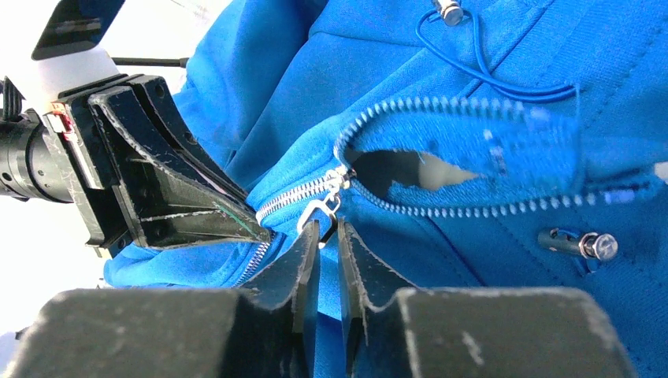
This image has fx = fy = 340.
Measured from the camera, the farther of the point at (428, 176) and the point at (183, 224) is the point at (183, 224).
From where the picture was taken, the point at (350, 142) is about 5 inches away.
Weighing the point at (102, 172) against the point at (625, 53) for camera distance, the nearer is the point at (625, 53).
The distance from the camera to the point at (195, 103) is 14 inches.
Measured from the camera, the point at (243, 143) is 11 inches away.
